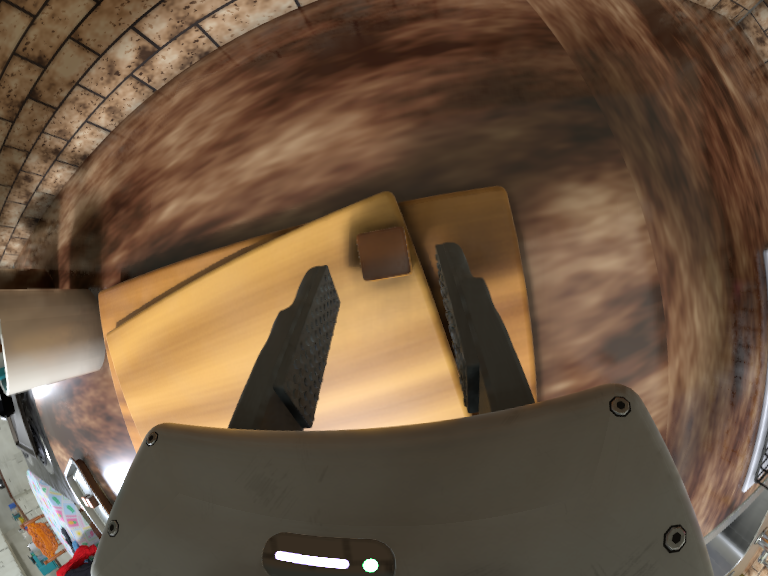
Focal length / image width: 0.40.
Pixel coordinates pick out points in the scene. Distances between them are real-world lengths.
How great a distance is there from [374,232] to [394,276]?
0.024 m

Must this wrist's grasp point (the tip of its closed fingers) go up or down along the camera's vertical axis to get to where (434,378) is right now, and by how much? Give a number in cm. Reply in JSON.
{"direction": "down", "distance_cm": 6.2}

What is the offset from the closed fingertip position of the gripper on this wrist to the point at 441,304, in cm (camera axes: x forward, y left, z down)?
(3.1, -3.3, 2.1)

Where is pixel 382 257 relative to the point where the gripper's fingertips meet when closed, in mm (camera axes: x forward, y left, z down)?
(0, 1, -4)

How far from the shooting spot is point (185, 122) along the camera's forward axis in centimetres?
24.3

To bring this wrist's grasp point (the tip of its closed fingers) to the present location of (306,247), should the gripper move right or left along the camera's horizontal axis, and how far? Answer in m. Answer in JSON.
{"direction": "left", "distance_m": 0.046}

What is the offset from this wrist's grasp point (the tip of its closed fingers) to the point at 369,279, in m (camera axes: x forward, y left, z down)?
(0.002, 0.008, 0.007)

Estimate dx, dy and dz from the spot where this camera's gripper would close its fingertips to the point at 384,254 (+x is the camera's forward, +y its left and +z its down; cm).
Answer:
(0.0, 0.0, -0.5)

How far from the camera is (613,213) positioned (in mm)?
190

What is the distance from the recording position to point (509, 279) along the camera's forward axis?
171 millimetres

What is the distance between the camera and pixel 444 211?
0.576 ft

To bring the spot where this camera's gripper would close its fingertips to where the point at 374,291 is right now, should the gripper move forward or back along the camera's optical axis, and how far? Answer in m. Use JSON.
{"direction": "forward", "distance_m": 0.021}

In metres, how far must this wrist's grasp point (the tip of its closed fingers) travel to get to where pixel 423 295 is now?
0.031

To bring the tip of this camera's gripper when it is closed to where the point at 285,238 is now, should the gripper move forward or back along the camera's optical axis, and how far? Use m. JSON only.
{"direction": "forward", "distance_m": 0.028}

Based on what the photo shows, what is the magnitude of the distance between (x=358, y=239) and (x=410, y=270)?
3.0cm

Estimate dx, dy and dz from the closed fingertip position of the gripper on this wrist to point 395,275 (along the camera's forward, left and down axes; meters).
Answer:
(0.000, -0.005, 0.005)

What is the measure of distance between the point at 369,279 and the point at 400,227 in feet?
0.097

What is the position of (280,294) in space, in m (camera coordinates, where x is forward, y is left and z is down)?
(0.175, 0.062, 0.004)

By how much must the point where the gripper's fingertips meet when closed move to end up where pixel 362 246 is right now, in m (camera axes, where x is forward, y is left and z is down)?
(0.001, 0.011, -0.009)

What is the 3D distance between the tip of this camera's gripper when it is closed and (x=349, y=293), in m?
0.034
